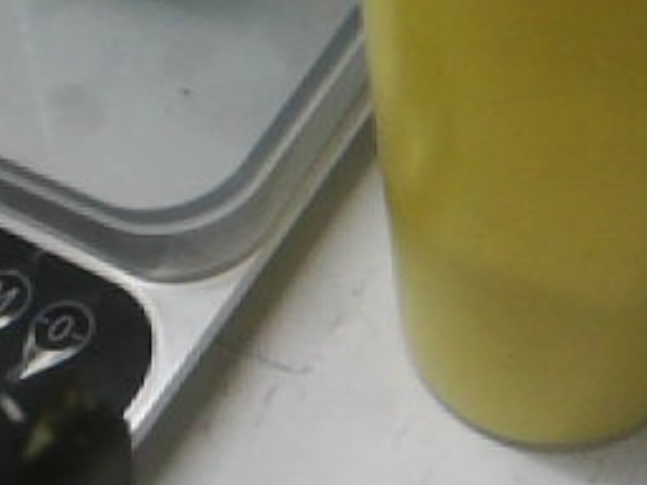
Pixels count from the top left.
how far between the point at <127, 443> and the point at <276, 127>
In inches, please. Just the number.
5.0
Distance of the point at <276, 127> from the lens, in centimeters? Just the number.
24.2
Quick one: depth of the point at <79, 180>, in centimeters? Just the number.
24.1
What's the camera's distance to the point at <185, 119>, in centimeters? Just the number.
24.5
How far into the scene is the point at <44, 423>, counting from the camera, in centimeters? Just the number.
10.4
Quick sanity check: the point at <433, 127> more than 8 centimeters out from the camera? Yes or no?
yes
